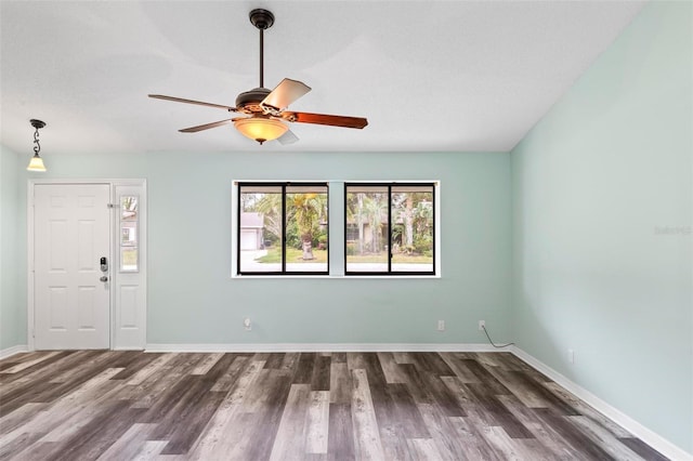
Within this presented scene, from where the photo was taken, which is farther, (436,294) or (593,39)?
(436,294)

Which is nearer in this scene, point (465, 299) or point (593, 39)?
point (593, 39)

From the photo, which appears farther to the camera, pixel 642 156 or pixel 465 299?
pixel 465 299

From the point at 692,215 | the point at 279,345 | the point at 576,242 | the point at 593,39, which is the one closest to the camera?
the point at 692,215

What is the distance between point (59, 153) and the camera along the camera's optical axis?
4.22m

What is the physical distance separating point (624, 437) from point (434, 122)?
9.96 feet

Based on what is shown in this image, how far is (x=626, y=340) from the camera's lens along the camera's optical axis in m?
2.50

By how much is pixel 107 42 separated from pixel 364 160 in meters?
2.72

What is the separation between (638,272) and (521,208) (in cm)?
172

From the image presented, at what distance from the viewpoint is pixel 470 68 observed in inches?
111

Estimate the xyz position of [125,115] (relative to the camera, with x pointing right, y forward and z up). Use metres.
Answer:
(-2.25, 3.43, 1.17)

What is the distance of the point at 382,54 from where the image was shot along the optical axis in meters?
2.64

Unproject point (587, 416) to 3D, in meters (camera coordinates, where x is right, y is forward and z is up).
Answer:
(1.87, 2.62, -1.44)

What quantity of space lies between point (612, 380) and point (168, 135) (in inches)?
190

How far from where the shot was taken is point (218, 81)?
2.87 metres

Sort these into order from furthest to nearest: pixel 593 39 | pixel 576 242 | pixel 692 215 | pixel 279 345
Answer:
pixel 279 345 → pixel 576 242 → pixel 593 39 → pixel 692 215

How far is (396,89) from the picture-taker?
3064 millimetres

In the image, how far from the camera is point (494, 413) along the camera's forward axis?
2.66 m

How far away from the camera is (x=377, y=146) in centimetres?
411

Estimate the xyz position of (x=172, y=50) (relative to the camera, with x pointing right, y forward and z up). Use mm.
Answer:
(-1314, 2549, 1364)

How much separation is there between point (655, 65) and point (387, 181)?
2613mm

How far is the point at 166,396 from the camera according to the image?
2975 mm

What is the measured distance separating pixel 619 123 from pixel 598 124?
0.23m
